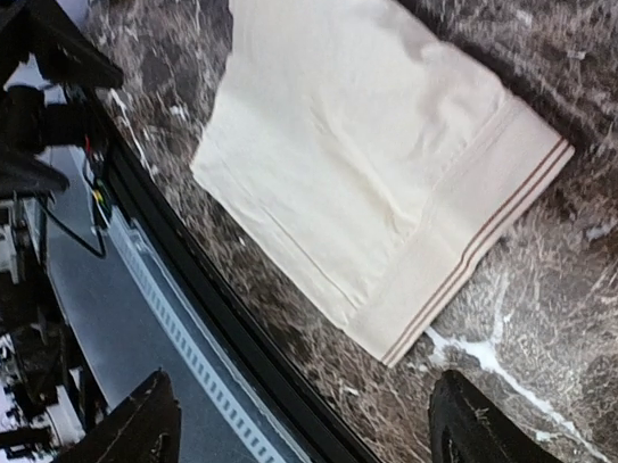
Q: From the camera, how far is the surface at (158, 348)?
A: 406 millimeters
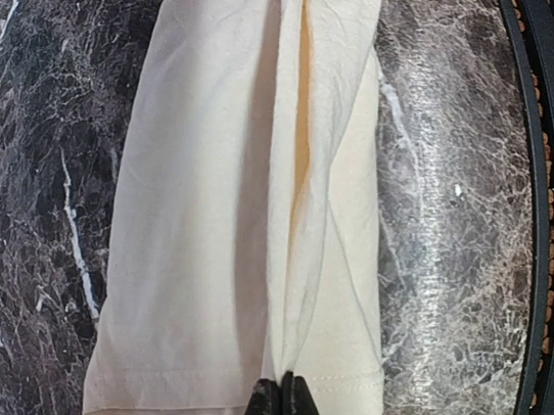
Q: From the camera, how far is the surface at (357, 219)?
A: 139 millimeters
